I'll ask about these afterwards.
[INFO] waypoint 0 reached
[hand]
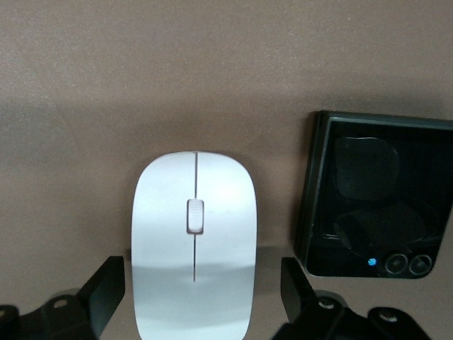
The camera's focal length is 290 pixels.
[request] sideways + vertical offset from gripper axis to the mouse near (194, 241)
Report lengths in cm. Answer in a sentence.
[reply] Before approaching the mouse near (194, 241), the arm must first move 0.1 cm left and 3.2 cm up.
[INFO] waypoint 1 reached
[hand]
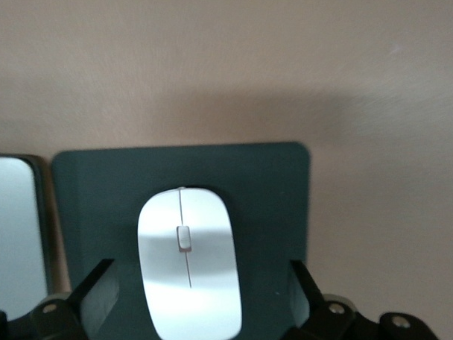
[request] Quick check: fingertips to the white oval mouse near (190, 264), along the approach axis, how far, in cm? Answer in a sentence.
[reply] Moving straight along its axis, the tool tip reaches the level of the white oval mouse near (190, 264) after 1.1 cm.
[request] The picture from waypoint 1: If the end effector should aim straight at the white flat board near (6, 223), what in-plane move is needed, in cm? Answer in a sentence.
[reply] Depth aside, aligning with the white flat board near (6, 223) needs a move of 11.7 cm left and 2.8 cm up.
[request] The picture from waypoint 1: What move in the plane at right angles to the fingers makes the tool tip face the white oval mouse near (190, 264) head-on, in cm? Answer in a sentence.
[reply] Aiming the tool tip at the white oval mouse near (190, 264) without moving forward requires 0.8 cm left and 0.2 cm up.
